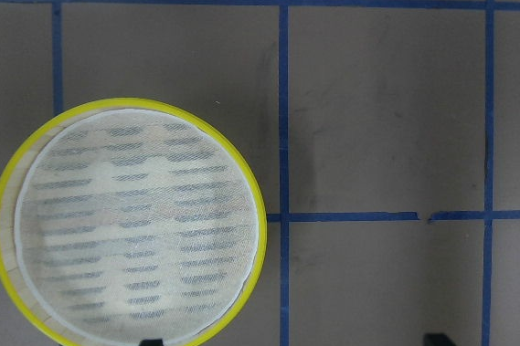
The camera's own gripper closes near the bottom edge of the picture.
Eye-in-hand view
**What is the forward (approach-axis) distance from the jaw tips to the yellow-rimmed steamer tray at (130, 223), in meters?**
0.254 meters.

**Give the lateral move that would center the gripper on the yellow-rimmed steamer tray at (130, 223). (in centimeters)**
Left by 13.9 centimeters.

